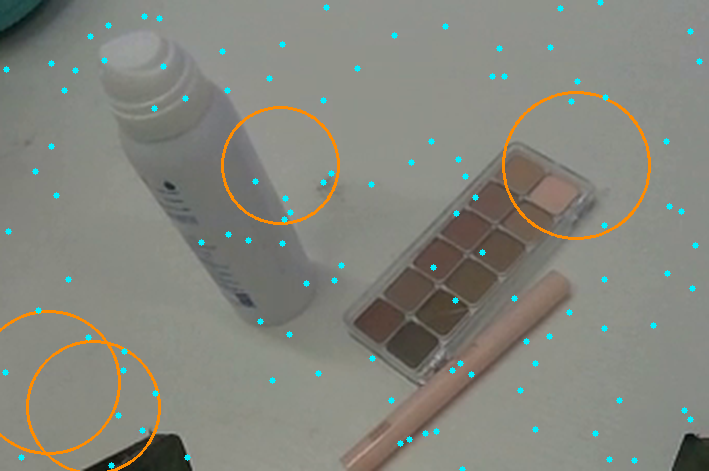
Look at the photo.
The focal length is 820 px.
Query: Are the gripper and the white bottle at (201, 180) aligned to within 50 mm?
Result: No.
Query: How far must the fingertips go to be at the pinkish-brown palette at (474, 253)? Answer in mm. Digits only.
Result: 247
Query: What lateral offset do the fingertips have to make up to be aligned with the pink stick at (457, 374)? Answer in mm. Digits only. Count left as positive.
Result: -13
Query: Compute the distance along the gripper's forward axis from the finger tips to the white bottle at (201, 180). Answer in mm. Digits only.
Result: 156
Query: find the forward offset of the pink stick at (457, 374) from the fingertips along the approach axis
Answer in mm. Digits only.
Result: 140
